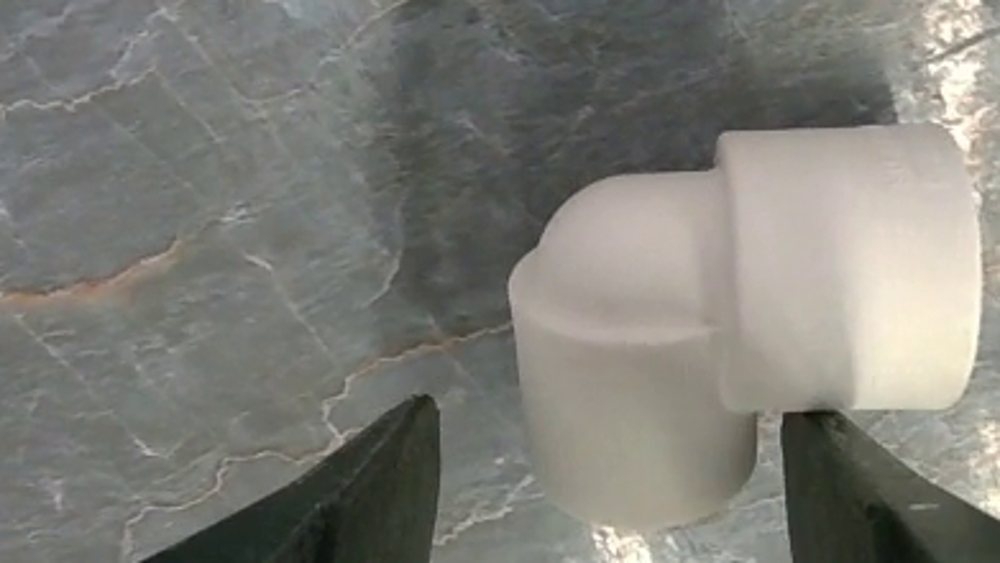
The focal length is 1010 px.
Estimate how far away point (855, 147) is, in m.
0.12
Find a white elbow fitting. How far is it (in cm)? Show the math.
Position in the image: (801, 275)
Edge pixels: (522, 399), (979, 225)
Size in pixels = √((979 - 522)² + (399 - 225)²) = 489 px
True size ≈ 6.1 cm
Depth = focal length · true size / size in pixels = 1010 · 6.1 / 489 = 12.6 cm
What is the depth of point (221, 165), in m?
0.15
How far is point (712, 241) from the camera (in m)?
0.12
